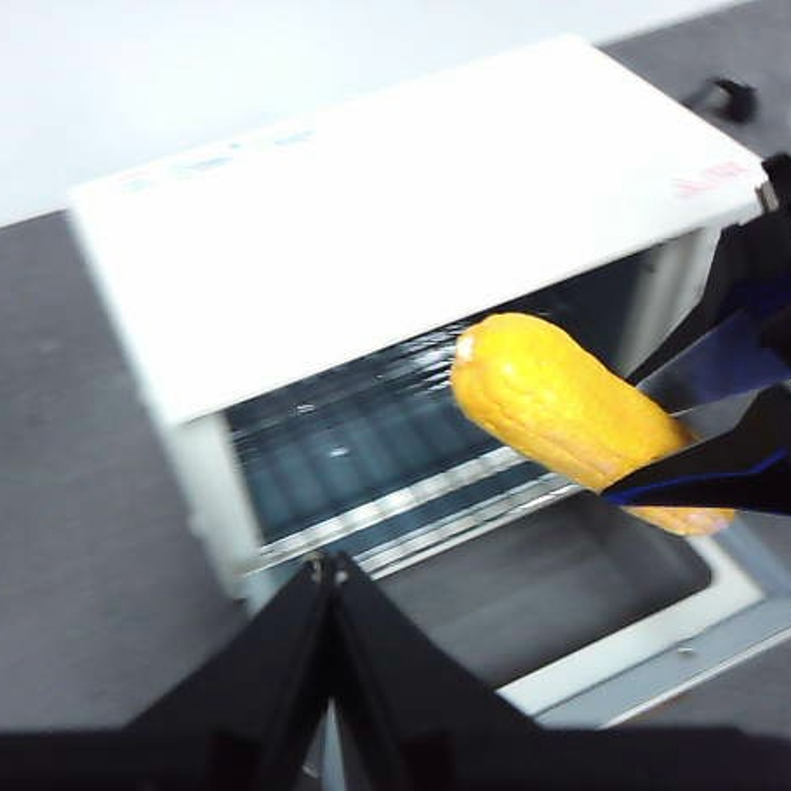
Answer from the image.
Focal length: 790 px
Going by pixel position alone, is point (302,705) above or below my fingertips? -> In the image, point (302,705) is below the fingertips.
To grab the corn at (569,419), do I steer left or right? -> Going by the photo, right.
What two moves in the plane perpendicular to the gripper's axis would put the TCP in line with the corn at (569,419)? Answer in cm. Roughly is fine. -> Go 9 cm to the right and 3 cm down.
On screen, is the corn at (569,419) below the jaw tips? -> No.
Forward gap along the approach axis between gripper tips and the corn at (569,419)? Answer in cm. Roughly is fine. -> Something like 17 cm.
